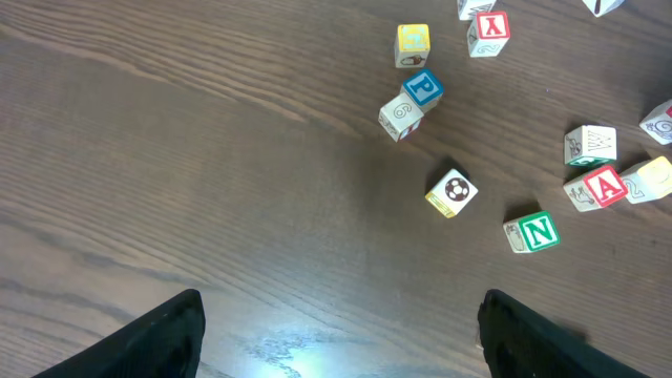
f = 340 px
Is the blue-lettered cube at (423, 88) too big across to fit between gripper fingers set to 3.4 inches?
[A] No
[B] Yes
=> A
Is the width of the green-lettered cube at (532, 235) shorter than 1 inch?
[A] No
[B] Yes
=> A
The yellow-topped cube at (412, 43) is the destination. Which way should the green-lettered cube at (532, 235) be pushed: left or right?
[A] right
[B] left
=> B
